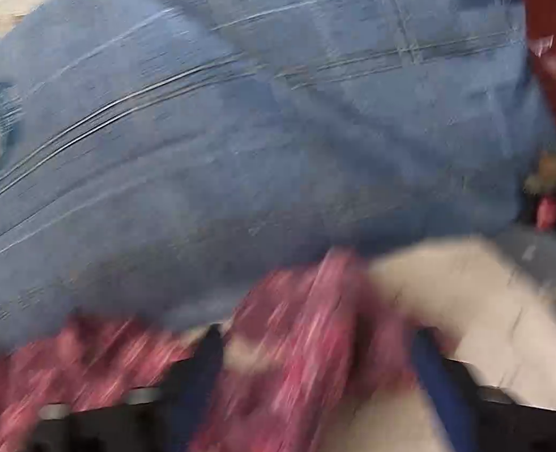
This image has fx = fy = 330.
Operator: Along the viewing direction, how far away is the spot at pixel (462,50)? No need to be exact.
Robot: 30 centimeters
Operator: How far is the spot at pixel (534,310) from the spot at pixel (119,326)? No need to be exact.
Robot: 43 centimeters
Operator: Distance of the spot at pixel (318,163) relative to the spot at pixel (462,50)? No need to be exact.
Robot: 22 centimeters
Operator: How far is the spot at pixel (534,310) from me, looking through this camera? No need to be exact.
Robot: 22 centimeters
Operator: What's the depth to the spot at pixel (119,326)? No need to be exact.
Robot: 34 centimeters
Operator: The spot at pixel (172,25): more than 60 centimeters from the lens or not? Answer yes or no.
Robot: no
